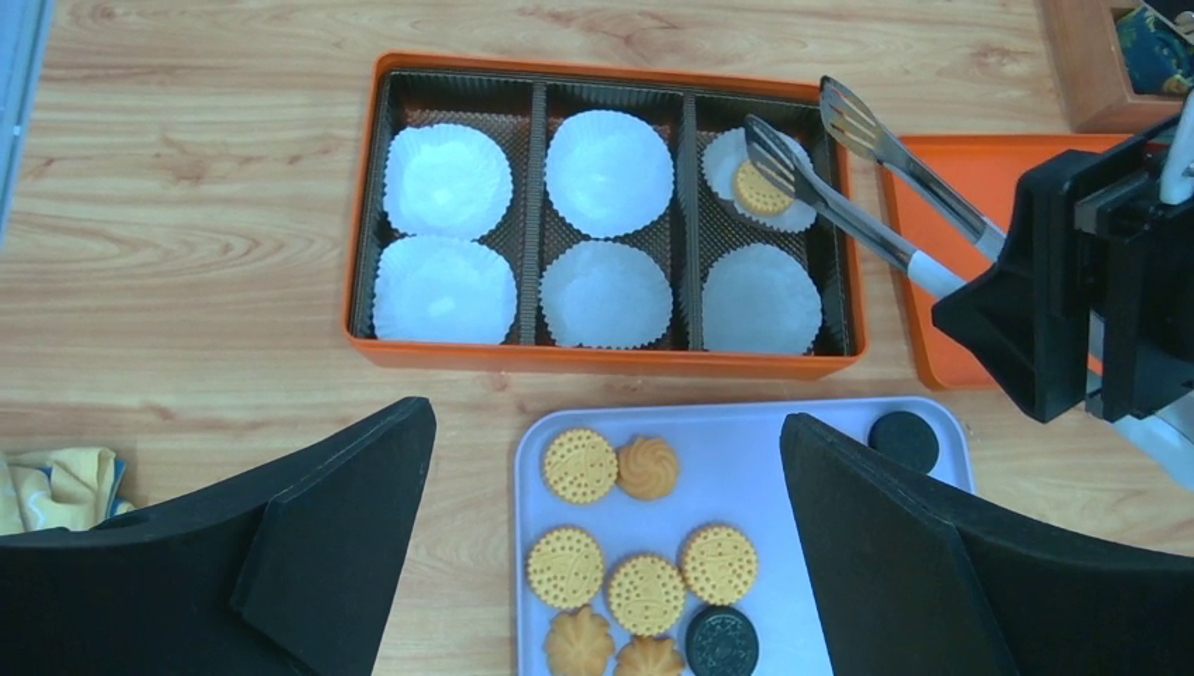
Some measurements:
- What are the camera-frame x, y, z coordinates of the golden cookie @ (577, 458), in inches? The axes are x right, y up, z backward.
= [-0.7, -2.9, -15.2]
